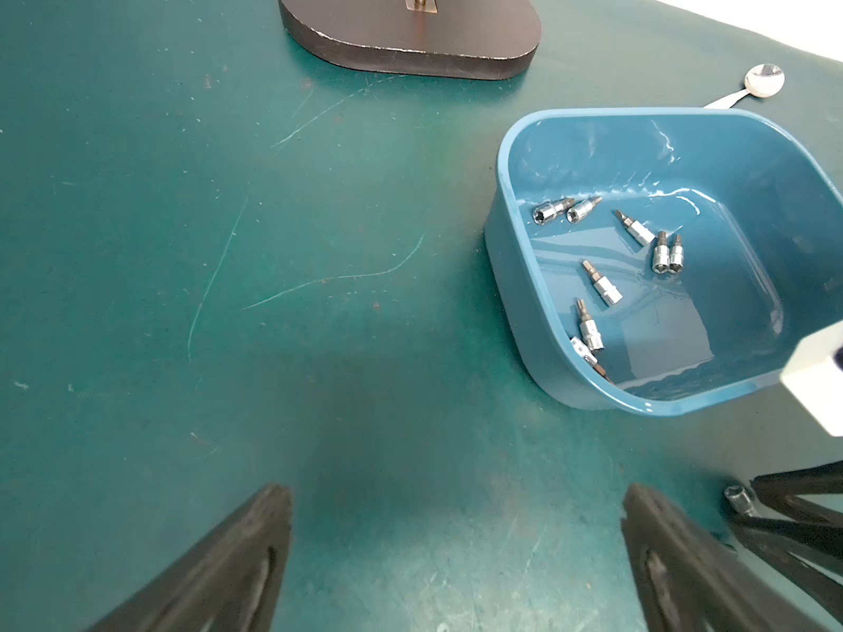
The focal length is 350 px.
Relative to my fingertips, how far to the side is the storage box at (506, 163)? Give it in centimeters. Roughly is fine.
Right: 2 cm

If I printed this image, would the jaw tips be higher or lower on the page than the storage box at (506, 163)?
Lower

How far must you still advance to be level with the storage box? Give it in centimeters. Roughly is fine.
13 cm

